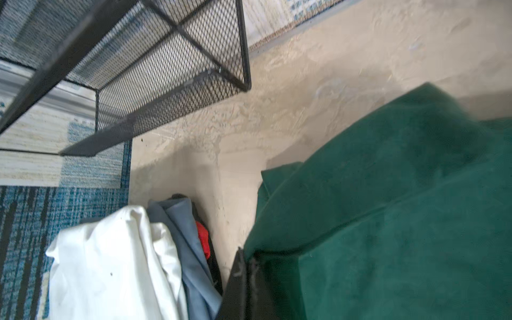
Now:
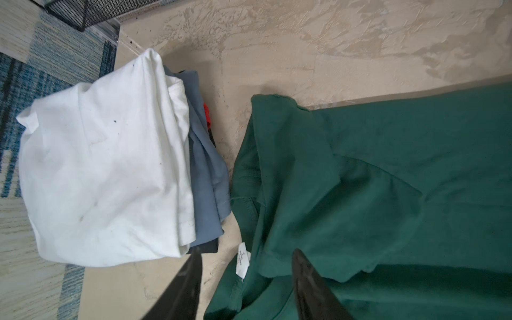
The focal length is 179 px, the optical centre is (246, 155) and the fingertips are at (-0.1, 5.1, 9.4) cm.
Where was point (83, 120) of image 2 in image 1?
[88, 268]
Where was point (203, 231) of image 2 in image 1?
out of view
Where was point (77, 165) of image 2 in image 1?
[85, 314]
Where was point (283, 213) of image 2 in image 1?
out of view
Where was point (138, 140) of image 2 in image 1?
[128, 300]
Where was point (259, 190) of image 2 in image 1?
out of view
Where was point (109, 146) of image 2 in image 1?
[107, 299]
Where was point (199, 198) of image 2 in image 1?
out of view
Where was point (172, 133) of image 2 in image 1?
[161, 293]
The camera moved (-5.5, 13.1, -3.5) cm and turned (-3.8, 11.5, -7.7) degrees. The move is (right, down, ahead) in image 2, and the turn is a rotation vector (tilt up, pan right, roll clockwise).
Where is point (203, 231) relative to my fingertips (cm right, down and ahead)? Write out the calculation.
Match in image 1: out of view, so can't triangulate
Estimated depth ≈ 22.0 cm
Right of the camera ≈ -5.4 cm
Down from the camera ≈ 8.8 cm
Offset = (right, down, depth) - fingertips = (-5.4, 8.8, 22.0) - (-0.1, 5.1, 9.4) = (-5.3, 3.7, 12.6) cm
Between the fingers? no
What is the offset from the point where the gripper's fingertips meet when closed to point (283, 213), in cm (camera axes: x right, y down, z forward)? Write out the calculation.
Match in image 1: out of view, so can't triangulate
Estimated depth ≈ 18.5 cm
Right of the camera ≈ 3.8 cm
Down from the camera ≈ 5.7 cm
Offset = (right, down, depth) - fingertips = (3.8, 5.7, 18.5) - (-0.1, 5.1, 9.4) = (3.9, 0.6, 9.1) cm
Between the fingers? no
